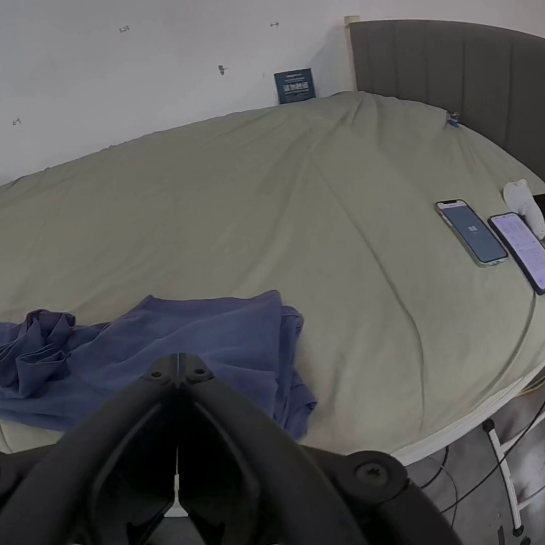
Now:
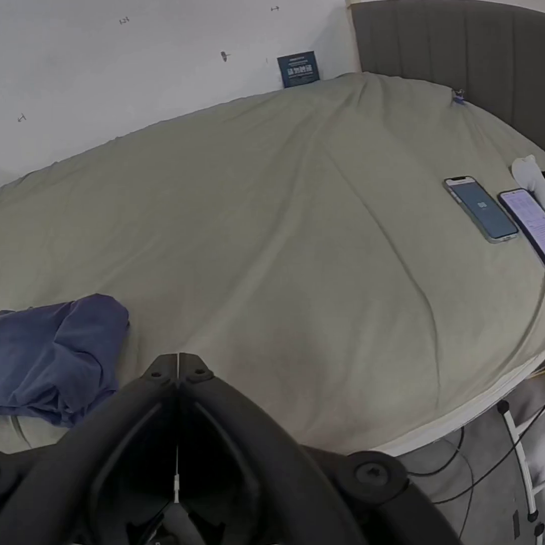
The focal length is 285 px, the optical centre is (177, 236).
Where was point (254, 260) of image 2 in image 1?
[245, 277]
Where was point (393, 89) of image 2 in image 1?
[388, 109]
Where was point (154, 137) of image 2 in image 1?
[148, 147]
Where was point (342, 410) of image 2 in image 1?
[329, 428]
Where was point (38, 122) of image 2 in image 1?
[33, 126]
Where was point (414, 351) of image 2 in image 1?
[401, 371]
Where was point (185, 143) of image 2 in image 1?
[180, 155]
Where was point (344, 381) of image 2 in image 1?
[331, 400]
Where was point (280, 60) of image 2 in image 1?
[277, 76]
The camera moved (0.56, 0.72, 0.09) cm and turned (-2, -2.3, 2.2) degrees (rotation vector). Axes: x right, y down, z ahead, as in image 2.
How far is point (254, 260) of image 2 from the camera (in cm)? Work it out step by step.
In image 1: (245, 277)
Lens distortion: small
Corrected for the turn = (245, 277) rotated by (2, 2.3, -2.2) degrees = (258, 264)
Shift in x = 258 - 254 = 4 px, too small to triangulate
Depth: about 35.6 cm
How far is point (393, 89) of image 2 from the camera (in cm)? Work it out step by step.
In image 1: (388, 109)
Lens distortion: too large to triangulate
Depth: about 60.5 cm
